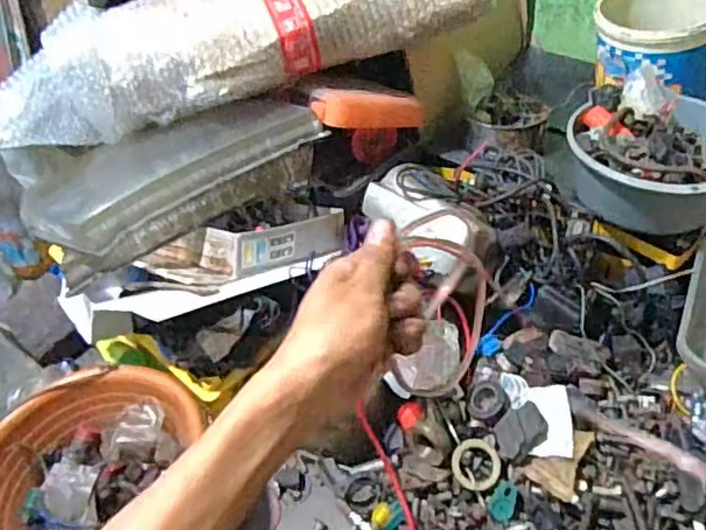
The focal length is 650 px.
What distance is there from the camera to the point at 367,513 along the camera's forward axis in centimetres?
82.0

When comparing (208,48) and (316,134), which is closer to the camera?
(208,48)

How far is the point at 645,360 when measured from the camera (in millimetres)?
888

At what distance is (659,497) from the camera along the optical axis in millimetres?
771

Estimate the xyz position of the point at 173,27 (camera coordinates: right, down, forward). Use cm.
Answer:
(-22.8, -30.2, 80.6)

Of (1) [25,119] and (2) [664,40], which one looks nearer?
(1) [25,119]

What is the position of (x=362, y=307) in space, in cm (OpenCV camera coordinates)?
(0.5, 2.3, 37.3)

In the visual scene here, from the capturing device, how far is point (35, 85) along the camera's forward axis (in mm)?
790

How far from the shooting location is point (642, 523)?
2.485 feet

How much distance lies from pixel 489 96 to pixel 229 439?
2.884 ft

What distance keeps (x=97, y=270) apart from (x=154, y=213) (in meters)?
0.102

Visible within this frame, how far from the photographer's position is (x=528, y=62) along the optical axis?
1.223 metres

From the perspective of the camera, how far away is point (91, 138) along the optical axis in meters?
0.885

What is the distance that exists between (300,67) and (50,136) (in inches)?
13.17

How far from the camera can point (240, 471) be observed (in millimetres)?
331

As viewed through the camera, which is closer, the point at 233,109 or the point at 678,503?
the point at 678,503

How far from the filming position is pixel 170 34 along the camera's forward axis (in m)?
0.803

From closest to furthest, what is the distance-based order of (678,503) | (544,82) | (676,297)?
(678,503) < (676,297) < (544,82)

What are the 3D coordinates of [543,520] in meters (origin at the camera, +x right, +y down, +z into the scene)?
(0.218, 0.288, 0.773)

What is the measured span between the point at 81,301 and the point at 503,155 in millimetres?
630

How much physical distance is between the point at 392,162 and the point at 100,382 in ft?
1.649

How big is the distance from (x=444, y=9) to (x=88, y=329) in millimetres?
633

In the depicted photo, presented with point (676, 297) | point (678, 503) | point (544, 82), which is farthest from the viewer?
point (544, 82)
